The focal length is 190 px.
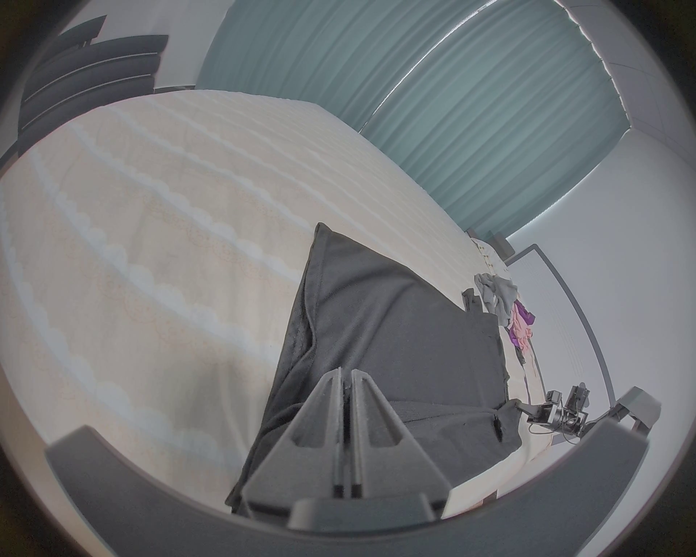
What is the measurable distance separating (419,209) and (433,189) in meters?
1.03

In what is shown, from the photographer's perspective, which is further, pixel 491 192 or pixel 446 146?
pixel 491 192

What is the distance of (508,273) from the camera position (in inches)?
45.70

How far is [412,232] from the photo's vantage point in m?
0.47

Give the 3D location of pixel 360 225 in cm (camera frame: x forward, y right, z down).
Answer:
(31.7, 2.3, -9.2)

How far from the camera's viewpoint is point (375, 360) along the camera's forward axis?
176 mm

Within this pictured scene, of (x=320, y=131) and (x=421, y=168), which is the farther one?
(x=421, y=168)

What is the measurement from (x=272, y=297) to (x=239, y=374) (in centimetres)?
6.8

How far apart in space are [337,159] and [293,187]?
26.5 cm

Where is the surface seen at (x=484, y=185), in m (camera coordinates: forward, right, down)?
(1.319, 1.204, -0.822)

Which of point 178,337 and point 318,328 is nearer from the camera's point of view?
point 178,337

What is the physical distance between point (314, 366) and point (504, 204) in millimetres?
2125

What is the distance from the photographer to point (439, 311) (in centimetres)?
31.0

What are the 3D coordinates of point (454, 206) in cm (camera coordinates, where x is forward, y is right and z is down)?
(151.8, 98.4, -66.1)

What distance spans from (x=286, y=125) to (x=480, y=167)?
1606 millimetres

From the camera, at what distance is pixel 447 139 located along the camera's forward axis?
1145 millimetres

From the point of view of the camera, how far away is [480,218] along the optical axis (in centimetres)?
155.5

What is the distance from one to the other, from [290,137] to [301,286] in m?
0.39

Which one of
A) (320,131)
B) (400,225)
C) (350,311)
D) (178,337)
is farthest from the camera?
(320,131)

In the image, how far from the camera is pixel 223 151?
8.24 inches

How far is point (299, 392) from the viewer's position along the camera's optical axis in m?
0.12

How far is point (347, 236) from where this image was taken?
27.3 cm

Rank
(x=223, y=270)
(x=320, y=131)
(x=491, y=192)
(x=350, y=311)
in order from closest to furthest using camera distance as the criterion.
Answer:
(x=223, y=270) < (x=350, y=311) < (x=320, y=131) < (x=491, y=192)
